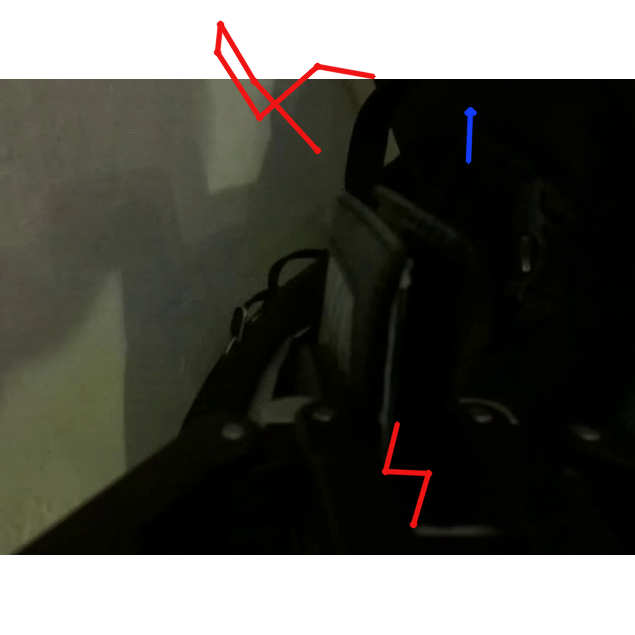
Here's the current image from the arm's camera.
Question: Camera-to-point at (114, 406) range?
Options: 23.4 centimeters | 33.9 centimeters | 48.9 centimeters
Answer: 23.4 centimeters

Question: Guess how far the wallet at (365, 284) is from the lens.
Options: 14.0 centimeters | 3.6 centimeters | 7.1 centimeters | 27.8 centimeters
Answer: 14.0 centimeters

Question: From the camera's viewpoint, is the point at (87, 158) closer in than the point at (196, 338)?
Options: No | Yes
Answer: Yes

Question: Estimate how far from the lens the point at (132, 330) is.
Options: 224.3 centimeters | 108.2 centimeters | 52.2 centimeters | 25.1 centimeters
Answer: 25.1 centimeters

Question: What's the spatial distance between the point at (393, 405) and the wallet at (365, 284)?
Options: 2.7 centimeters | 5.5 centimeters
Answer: 2.7 centimeters

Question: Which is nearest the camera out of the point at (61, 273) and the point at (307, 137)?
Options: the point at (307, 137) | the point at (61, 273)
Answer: the point at (61, 273)

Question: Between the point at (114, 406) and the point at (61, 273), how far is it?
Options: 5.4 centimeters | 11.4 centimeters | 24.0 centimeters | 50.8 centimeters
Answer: 5.4 centimeters

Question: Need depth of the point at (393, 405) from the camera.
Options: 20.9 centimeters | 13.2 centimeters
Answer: 13.2 centimeters

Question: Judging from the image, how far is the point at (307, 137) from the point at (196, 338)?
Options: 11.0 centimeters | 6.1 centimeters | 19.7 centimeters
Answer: 19.7 centimeters

